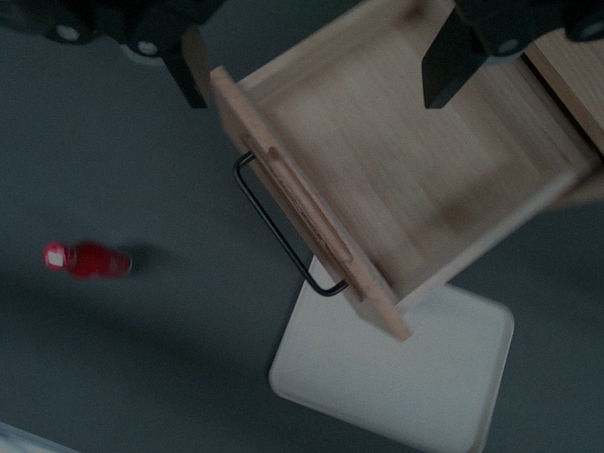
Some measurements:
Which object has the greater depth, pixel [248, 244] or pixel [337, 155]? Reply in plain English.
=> pixel [248, 244]
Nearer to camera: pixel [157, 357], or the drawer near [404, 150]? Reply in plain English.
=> the drawer near [404, 150]
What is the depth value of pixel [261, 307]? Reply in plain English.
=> Roughly 0.612m.
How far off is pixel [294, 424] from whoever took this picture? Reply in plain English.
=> The camera is 0.595m from pixel [294, 424].
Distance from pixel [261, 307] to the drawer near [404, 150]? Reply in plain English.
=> Approximately 0.342m.
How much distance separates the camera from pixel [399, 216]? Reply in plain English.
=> The camera is 0.443m from pixel [399, 216].
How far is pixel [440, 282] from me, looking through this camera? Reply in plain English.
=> Its depth is about 0.365m.
